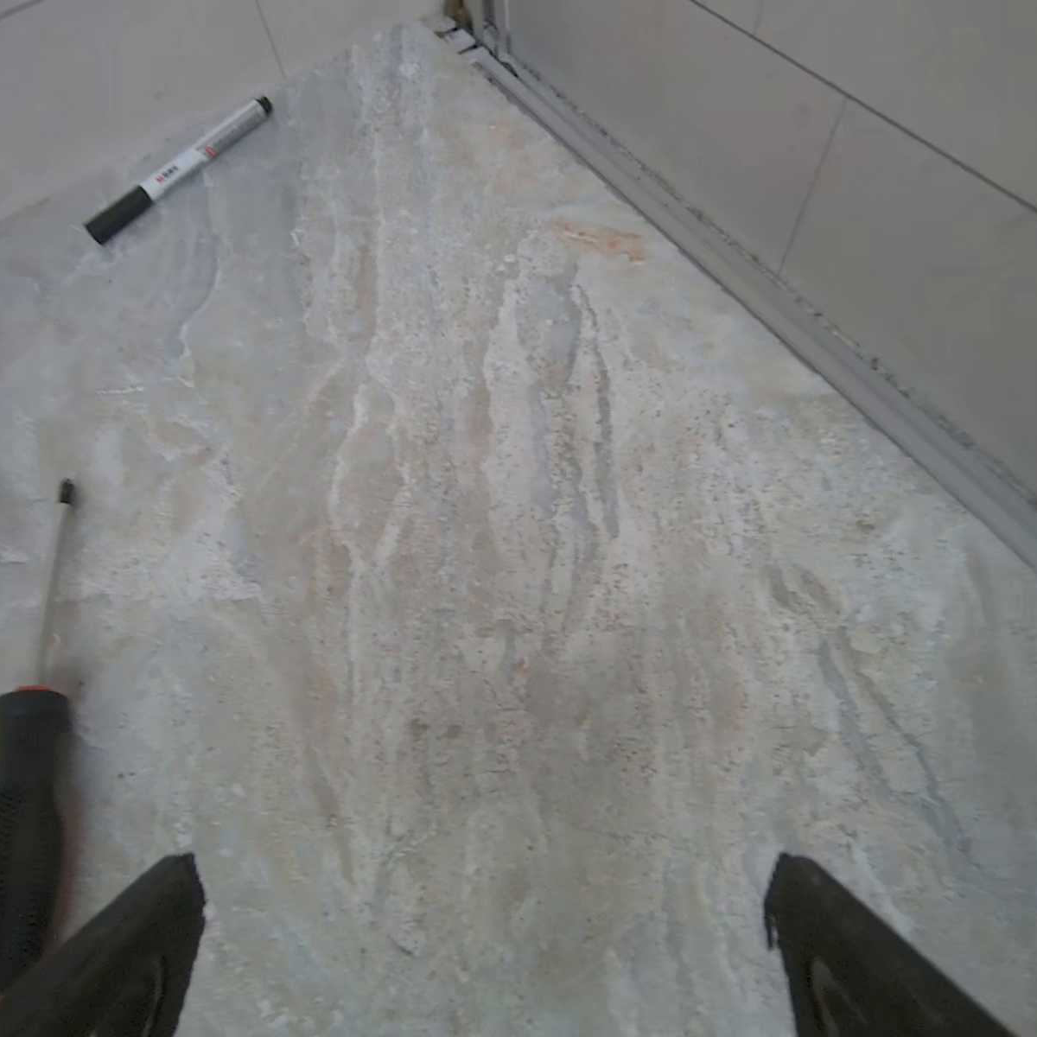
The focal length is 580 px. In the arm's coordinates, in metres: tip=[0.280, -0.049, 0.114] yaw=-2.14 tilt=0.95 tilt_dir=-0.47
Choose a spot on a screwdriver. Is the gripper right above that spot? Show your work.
Screwdriver: pixel (5, 855)
Where the gripper would land: (529, 868)
Offset right in the image ~ -0.179 m
Offset up in the image ~ 0.005 m
Image right, in the arm's axes = (cos(yaw), sin(yaw)) = (cos(-2.14), sin(-2.14)) = (-0.539, -0.842)
Image up, in the arm's axes = (-sin(yaw), cos(yaw)) = (0.842, -0.539)
Move = offset right * image right + offset up * image up = -0.179 * (-0.539, -0.842) + 0.005 * (0.842, -0.539) = (0.101, 0.148) m
Target = tip + move = (0.280, -0.049) + (0.101, 0.148) = (0.381, 0.099) m
Length of the move = sqrt(0.101**2 + 0.148**2) = 0.179 m
Lined up (within 0.02 m)? 0.179 >= 0.02, so no
